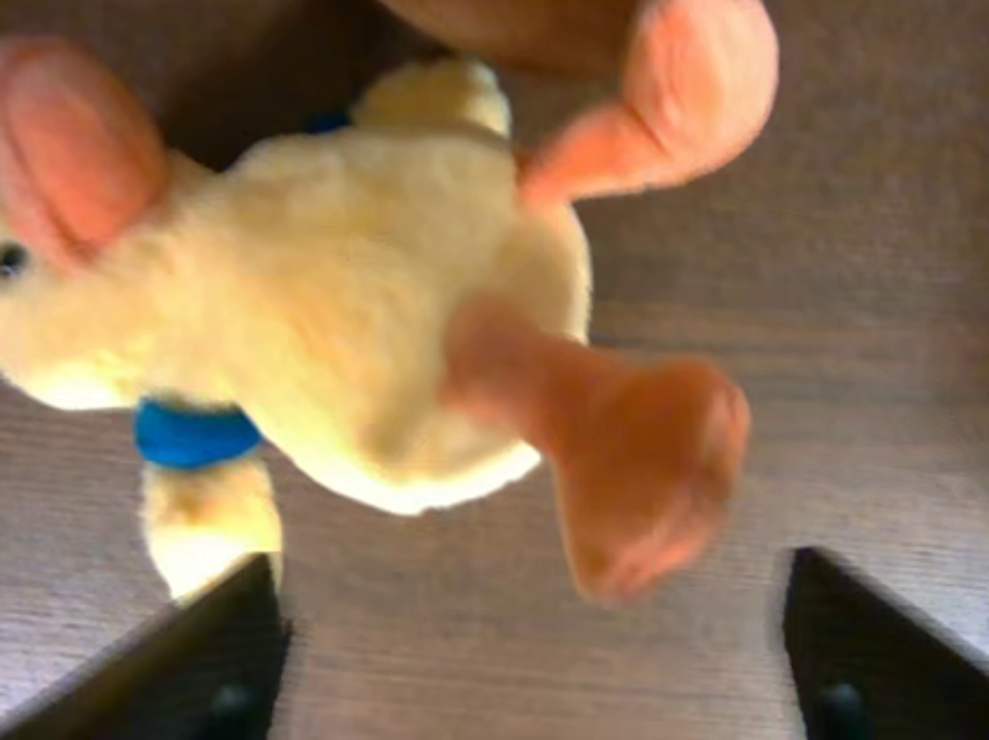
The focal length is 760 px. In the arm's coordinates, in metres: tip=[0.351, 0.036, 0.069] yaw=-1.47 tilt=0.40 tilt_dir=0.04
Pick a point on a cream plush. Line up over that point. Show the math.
Cream plush: at (336, 289)
Where the gripper would land: (530, 446)
Gap right in the picture ≈ -0.030 m
Gap up in the picture ≈ 0.037 m
Picture right, in the arm's axes = (cos(yaw), sin(yaw)) = (cos(-1.47), sin(-1.47)) = (0.101, -0.995)
Picture up, in the arm's axes = (-sin(yaw), cos(yaw)) = (0.995, 0.101)
Move = gap right · picture right + gap up · picture up = -0.030 · (0.101, -0.995) + 0.037 · (0.995, 0.101) = (0.034, 0.034) m
Target = tip + move = (0.351, 0.036) + (0.034, 0.034) = (0.385, 0.070) m
Distance to move = √(0.034² + 0.034²) = 0.048 m
Lined up before the move (within 0.02 m)? 0.048 ≥ 0.02, so no
